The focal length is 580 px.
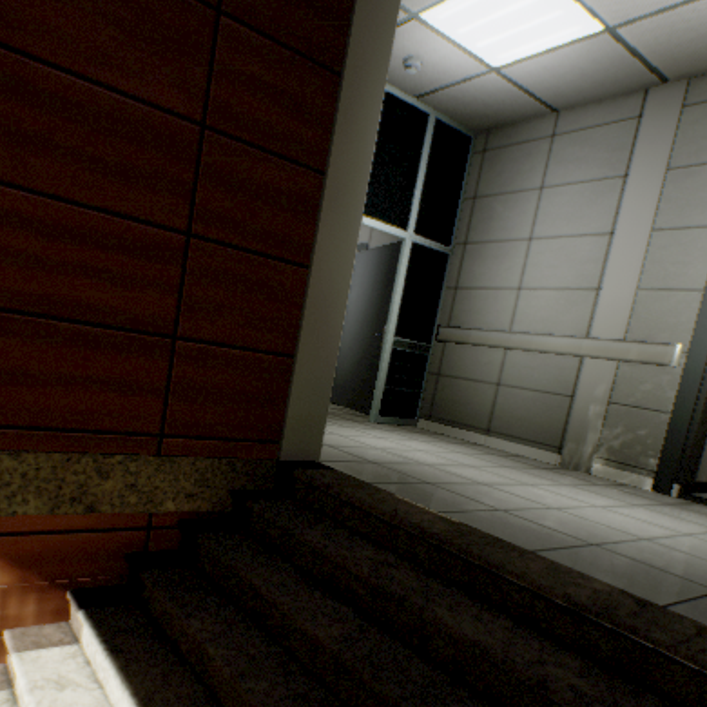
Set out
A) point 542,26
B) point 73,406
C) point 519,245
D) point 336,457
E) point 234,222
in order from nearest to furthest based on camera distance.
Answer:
point 73,406 < point 234,222 < point 336,457 < point 542,26 < point 519,245

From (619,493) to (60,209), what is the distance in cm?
411

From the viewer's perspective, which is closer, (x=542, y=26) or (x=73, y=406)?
(x=73, y=406)

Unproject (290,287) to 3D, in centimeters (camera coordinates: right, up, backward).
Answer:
(-36, 35, -328)

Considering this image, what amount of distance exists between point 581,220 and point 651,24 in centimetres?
156

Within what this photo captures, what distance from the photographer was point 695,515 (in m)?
4.06

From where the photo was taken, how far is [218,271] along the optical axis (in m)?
2.99

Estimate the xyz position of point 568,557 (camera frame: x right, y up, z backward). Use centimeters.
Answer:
(87, -84, -238)

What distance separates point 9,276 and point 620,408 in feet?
15.7

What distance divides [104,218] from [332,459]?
192 centimetres

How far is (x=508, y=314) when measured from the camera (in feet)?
20.6

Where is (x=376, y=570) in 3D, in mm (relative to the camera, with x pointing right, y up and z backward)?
(87, -881, -2265)

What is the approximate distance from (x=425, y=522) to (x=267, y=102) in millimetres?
2198

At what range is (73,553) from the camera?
260cm

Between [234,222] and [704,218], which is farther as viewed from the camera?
[704,218]

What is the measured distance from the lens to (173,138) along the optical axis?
9.14 ft

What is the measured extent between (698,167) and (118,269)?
4664 millimetres

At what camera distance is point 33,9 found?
2385 mm

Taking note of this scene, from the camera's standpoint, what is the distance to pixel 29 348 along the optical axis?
2.43 meters

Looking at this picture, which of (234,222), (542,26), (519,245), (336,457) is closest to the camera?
(234,222)

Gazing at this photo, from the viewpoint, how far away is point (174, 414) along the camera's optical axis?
289cm

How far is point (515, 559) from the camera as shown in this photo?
7.22 ft

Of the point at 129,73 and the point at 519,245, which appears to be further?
the point at 519,245
